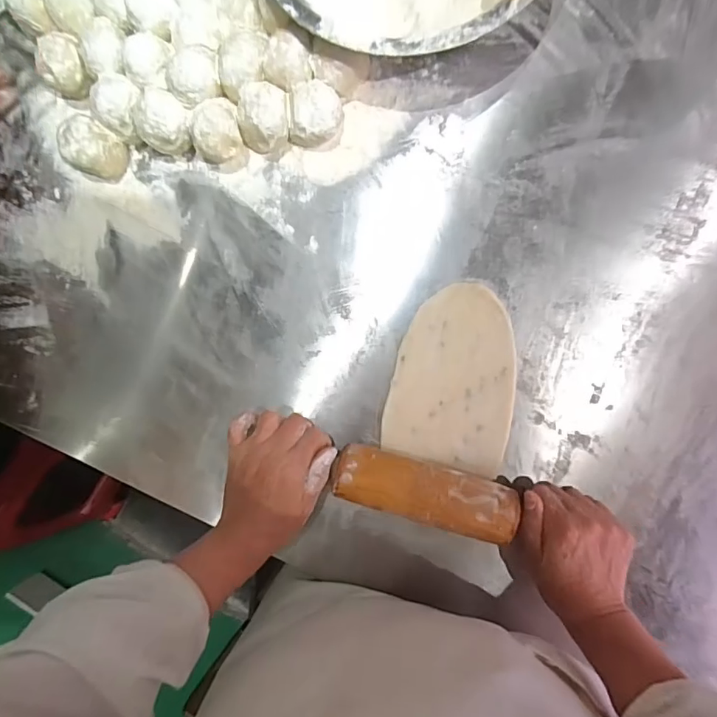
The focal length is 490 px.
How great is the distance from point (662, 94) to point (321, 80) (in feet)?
1.040

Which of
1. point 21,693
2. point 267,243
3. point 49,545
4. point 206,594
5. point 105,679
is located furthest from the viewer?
point 49,545

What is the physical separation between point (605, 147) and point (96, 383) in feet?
1.864

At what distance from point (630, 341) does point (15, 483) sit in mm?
1066

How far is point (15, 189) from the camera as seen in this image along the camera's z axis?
522 mm

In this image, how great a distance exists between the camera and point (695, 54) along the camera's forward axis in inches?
17.78

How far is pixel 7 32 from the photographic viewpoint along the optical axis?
0.517 metres

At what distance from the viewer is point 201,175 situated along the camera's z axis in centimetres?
50.2

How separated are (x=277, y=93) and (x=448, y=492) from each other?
396mm

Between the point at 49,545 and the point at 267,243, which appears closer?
the point at 267,243

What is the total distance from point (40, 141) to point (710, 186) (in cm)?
67.4

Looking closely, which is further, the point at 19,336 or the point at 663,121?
the point at 19,336

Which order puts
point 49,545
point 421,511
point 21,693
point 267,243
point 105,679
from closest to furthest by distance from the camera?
point 21,693 → point 105,679 → point 421,511 → point 267,243 → point 49,545

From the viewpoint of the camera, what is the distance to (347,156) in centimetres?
48.2

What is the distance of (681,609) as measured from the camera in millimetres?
479

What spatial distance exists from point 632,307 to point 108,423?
54.8cm

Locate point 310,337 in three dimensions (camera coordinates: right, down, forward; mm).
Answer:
(-49, -21, 494)

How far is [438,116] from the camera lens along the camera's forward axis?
1.564 ft

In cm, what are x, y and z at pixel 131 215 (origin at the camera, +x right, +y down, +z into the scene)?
(-23.6, -14.9, 51.0)

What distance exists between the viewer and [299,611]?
0.452 meters

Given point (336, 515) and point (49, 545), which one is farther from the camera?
point (49, 545)

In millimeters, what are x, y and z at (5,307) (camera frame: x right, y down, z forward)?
(-386, -55, 535)

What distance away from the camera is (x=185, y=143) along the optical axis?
0.477 metres
